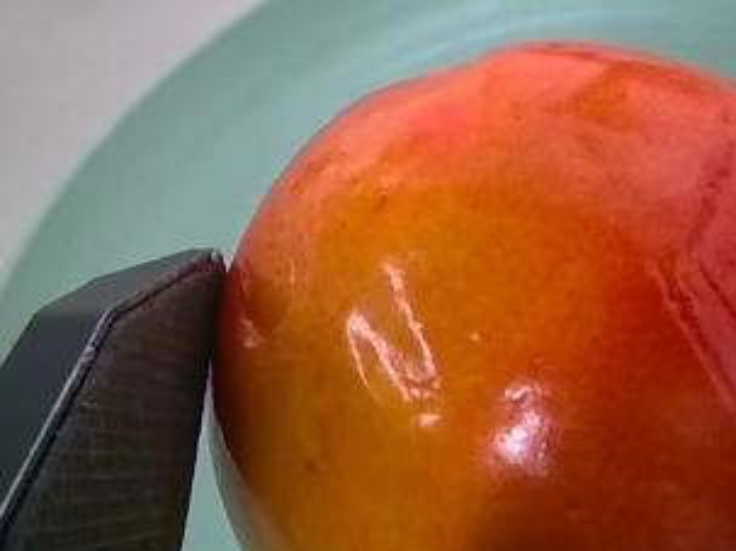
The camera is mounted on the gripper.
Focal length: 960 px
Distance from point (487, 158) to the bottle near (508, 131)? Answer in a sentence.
The camera can't see the bottle from here.
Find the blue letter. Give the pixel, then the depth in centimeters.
I can't tell, because I don't see any blue letter.
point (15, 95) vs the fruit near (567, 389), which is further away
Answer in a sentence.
Point (15, 95) is the farther one.
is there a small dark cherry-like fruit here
no
